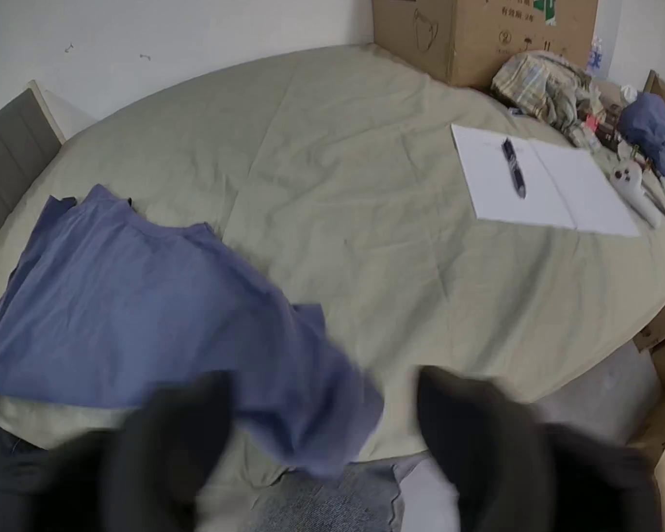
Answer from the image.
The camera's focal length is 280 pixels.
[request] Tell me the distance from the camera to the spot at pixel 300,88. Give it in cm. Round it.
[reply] 55
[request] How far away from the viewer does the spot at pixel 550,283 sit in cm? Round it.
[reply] 23
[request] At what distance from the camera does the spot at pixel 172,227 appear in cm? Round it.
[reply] 31
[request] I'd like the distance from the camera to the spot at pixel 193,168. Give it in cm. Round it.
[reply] 39
